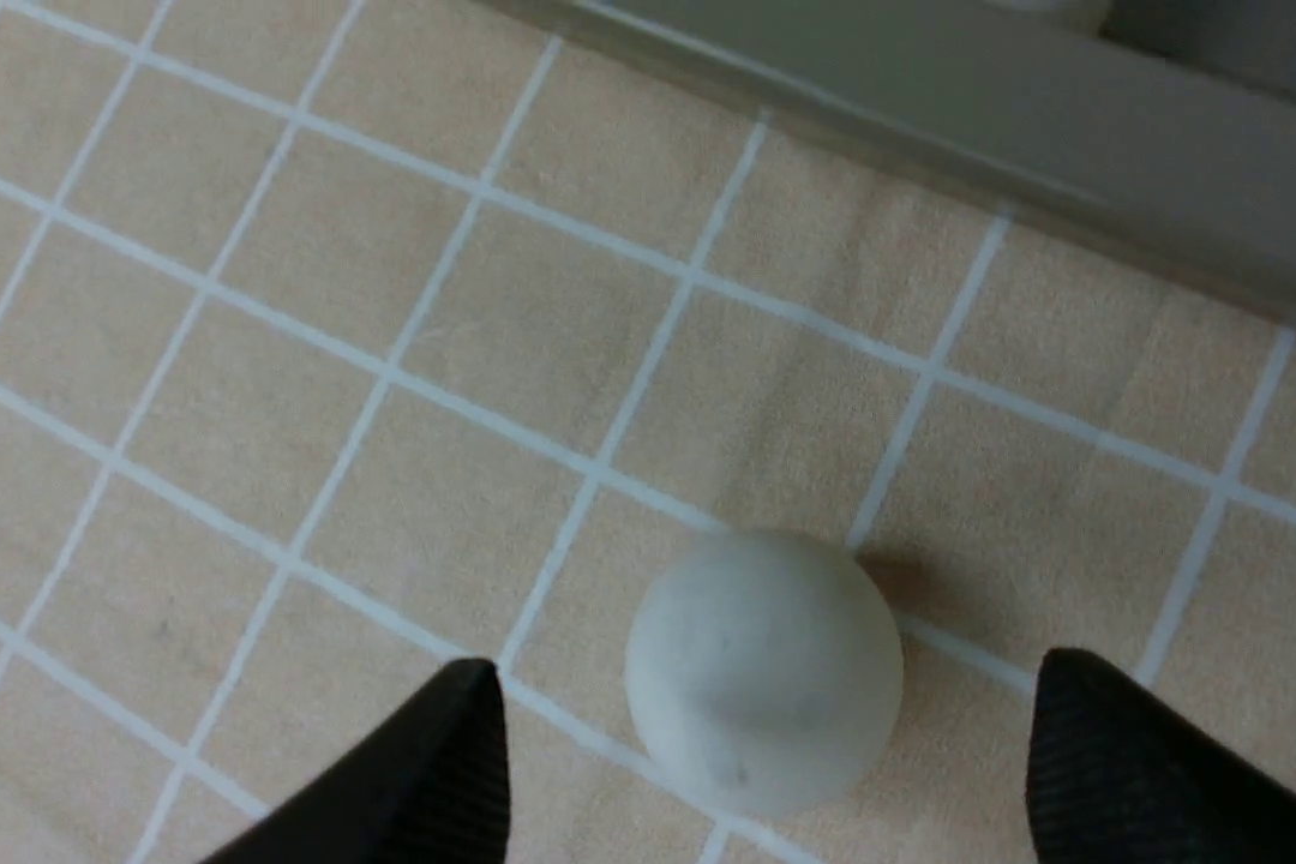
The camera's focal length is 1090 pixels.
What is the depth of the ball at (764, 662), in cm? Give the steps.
Real size ≈ 3.8 cm
Endpoints: (749, 815), (778, 531)
Apparent size = sqrt((778 - 749)^2 + (815 - 531)^2) = 285 px
Depth = focal length * real size / apparent size = 1090 * 3.8 / 285 = 14.5 cm
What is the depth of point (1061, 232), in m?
0.179
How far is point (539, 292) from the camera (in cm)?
20.5
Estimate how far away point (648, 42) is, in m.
0.108
